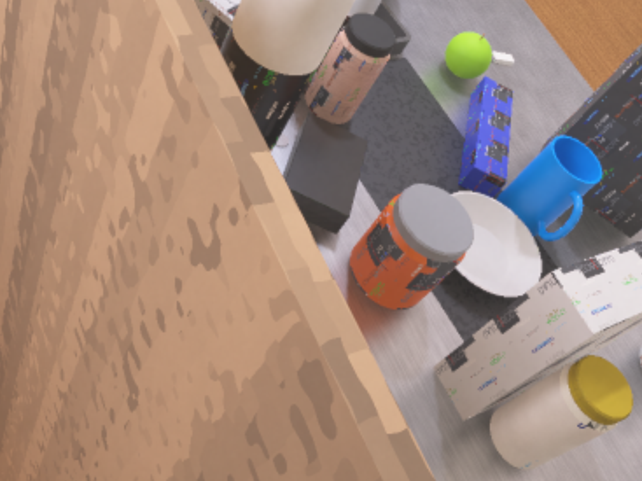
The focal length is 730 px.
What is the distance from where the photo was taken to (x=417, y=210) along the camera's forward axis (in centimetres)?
68.1

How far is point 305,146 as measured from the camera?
0.775 metres

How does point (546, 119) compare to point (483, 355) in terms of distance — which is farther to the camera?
point (546, 119)

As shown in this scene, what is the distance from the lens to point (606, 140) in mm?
913

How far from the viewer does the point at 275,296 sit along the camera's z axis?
29.0cm

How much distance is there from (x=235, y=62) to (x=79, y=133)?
0.711 feet

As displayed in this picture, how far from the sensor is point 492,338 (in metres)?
0.650

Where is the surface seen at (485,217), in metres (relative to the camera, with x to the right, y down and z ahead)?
(0.198, -0.028, 0.867)

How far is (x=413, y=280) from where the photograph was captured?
2.276 ft

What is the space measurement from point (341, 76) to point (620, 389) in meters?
0.427

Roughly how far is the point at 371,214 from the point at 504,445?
279 millimetres

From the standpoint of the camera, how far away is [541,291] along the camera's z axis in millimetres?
596

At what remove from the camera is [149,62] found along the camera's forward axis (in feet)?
1.164

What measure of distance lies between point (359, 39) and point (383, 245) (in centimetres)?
23.3

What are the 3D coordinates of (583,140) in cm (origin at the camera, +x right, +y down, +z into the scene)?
(33.8, -12.9, 92.8)
